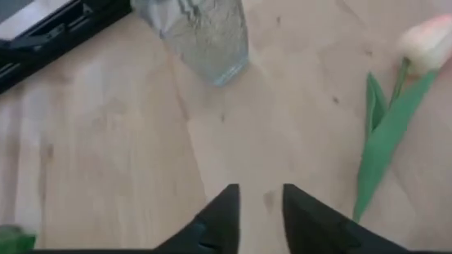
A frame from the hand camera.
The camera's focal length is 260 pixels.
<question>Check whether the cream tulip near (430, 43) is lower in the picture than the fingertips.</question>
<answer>no</answer>
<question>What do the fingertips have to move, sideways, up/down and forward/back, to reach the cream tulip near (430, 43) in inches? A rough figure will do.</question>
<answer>5 right, 2 up and 4 forward</answer>
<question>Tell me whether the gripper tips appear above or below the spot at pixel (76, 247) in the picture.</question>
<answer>above</answer>
